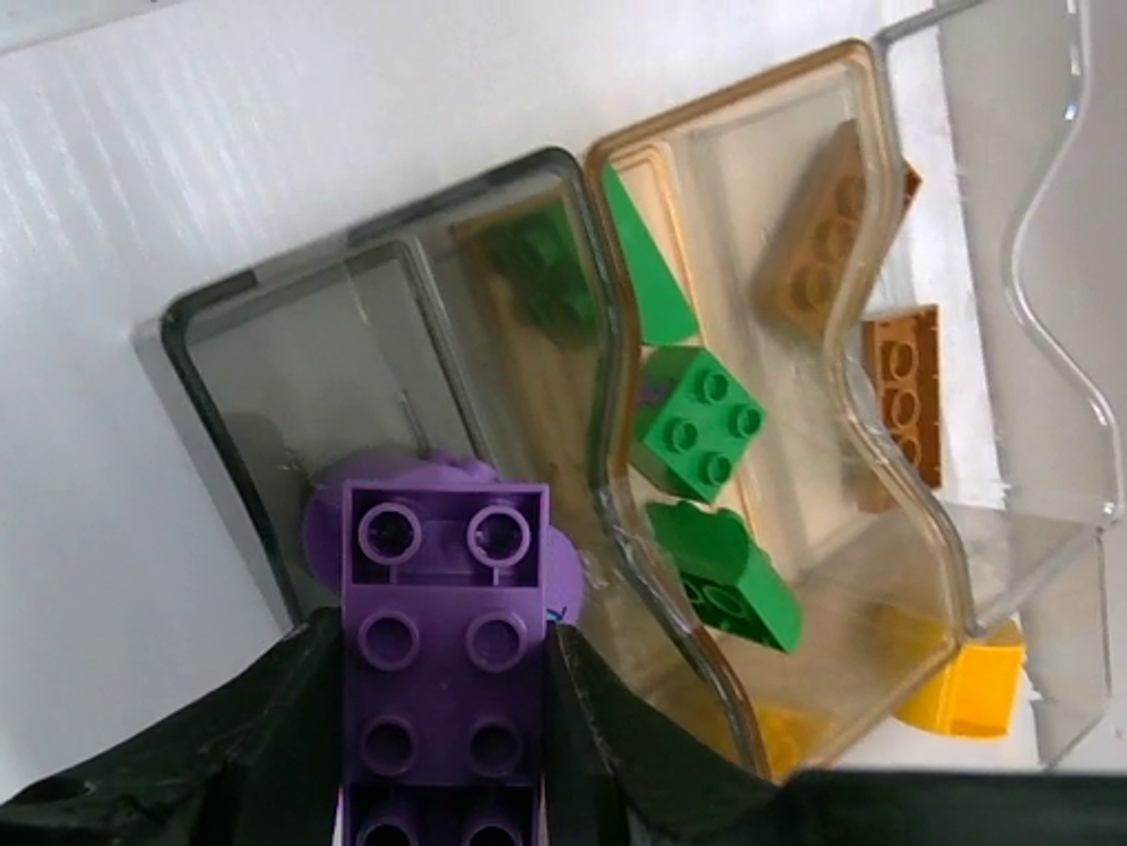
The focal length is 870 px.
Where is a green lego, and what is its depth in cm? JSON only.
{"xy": [736, 592], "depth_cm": 21.8}
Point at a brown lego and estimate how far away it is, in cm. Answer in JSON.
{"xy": [804, 264], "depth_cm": 24.8}
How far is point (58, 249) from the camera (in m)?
0.174
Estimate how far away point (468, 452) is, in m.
0.227
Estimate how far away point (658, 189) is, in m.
0.240
